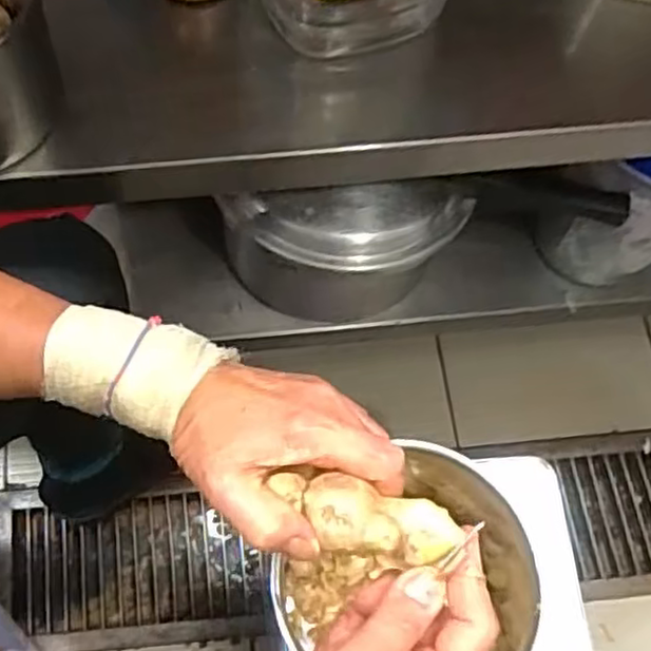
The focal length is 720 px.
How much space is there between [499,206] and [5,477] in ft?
2.285

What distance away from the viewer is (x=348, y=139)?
21.17 inches

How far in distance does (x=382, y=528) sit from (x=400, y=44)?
1.251ft

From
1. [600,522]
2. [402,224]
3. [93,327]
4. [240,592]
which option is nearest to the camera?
[93,327]

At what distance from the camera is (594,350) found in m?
0.991

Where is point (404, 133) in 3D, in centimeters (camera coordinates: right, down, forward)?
(5.5, -13.8, 54.6)

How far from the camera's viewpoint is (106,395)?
1.310 feet

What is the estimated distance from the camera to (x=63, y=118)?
54.7cm

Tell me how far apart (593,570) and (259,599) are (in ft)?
1.470

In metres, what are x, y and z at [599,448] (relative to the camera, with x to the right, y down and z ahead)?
(0.376, 0.173, 1.037)

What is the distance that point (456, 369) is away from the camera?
998 mm

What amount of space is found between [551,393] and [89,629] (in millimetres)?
684

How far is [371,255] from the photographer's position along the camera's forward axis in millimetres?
682

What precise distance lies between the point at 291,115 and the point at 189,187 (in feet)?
0.299

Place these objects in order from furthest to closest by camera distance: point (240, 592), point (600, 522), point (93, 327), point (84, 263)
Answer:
point (600, 522) > point (240, 592) > point (84, 263) > point (93, 327)

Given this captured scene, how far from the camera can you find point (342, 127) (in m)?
0.540

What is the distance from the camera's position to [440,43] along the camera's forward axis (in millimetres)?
586

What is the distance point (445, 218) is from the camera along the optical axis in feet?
2.289

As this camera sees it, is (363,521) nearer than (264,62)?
Yes

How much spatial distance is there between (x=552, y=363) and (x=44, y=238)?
0.717 meters

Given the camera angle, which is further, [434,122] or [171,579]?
[171,579]

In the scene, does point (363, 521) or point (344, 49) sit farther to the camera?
point (344, 49)

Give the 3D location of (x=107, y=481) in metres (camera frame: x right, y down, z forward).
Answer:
(-0.268, 0.191, 0.853)
